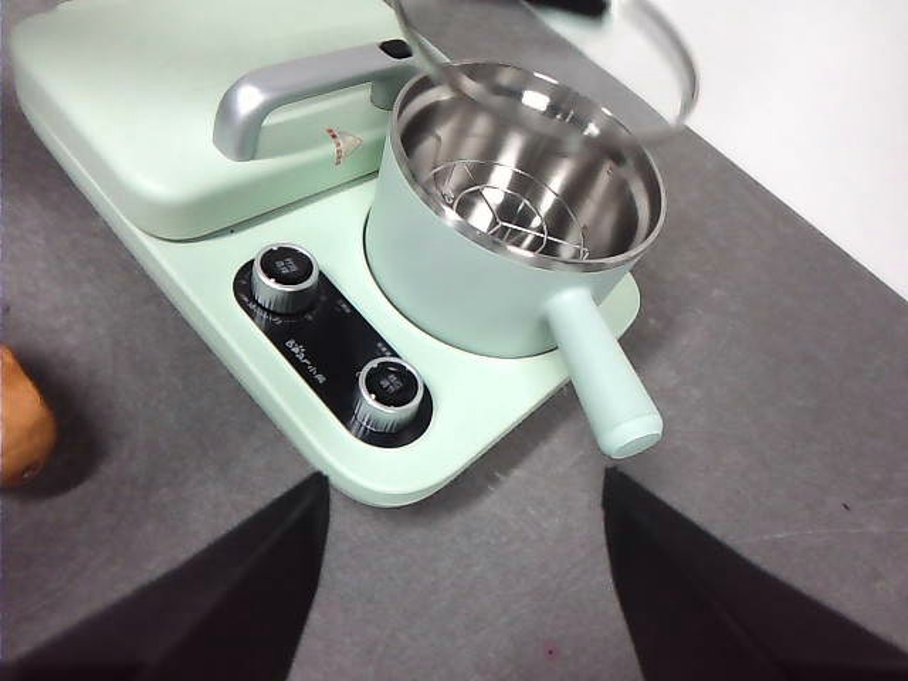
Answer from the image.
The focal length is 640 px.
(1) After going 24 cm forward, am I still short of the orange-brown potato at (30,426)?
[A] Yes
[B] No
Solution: [B]
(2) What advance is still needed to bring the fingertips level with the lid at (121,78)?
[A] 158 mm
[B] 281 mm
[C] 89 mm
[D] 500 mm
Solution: [B]
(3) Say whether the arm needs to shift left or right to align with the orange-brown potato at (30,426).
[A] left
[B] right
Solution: [A]
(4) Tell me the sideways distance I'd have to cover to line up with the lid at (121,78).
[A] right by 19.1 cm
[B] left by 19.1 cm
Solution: [B]
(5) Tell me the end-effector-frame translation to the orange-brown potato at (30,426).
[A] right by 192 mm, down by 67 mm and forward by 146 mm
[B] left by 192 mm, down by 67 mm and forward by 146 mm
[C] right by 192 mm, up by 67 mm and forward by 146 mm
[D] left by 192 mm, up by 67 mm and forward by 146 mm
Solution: [B]
